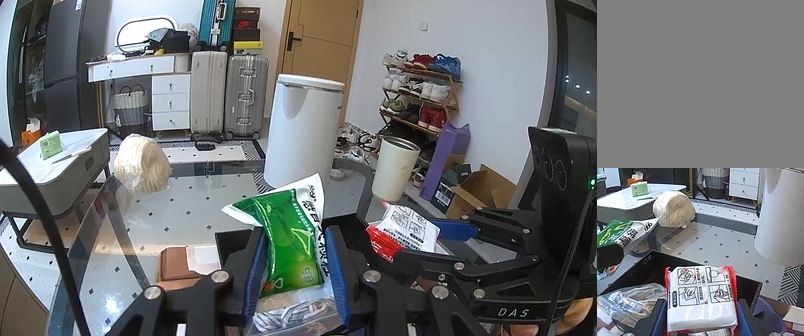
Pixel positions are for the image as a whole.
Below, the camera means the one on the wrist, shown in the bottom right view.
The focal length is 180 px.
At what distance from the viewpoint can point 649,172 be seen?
2341 mm

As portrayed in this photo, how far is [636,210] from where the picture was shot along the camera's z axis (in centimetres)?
96.3

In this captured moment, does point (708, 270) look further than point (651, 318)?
Yes

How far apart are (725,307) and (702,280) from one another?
0.02m

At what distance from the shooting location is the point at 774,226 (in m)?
0.34

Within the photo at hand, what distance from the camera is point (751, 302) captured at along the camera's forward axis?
22.0 centimetres

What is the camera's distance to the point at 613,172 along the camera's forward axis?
2.71m

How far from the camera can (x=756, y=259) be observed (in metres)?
0.39

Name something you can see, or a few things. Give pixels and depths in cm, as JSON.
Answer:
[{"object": "black bin", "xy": [747, 284], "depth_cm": 21.8}, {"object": "red-and-white packet", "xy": [701, 300], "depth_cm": 10.6}]

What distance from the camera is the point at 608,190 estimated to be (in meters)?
1.78

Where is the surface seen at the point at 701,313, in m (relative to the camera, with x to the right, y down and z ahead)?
(0.001, 0.036, 0.099)

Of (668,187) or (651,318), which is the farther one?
(668,187)

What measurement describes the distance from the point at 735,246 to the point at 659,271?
220 millimetres

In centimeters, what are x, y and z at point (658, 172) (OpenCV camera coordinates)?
(-59.2, -113.1, 225.6)

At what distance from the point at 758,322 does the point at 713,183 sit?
87.14 inches

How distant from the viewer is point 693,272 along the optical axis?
4.81 inches

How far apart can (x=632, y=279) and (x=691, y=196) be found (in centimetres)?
232.4

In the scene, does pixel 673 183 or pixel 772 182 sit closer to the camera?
pixel 772 182
